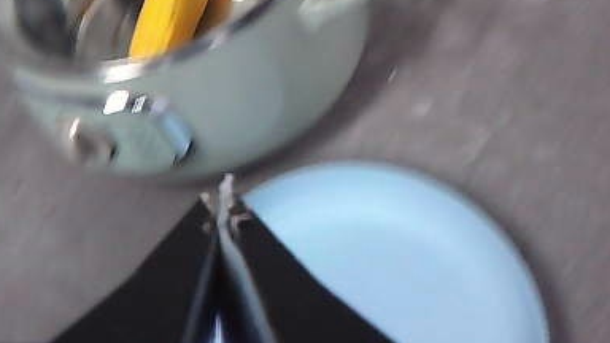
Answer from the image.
<question>In which direction and by how much should the end effector translate sideways to align with the plate @ (393,240)? A rough figure will do. Reply in plain English.</question>
<answer>I need to move sideways to line up with the plate @ (393,240), and the move is 0.10 m right.</answer>
<question>What is the forward (approach-axis) distance from the jaw tips to the plate @ (393,240)? A rough figure will do. Reply in plain English.</question>
<answer>The approach depth from the fingertips to the plate @ (393,240) is about 0.24 m.</answer>
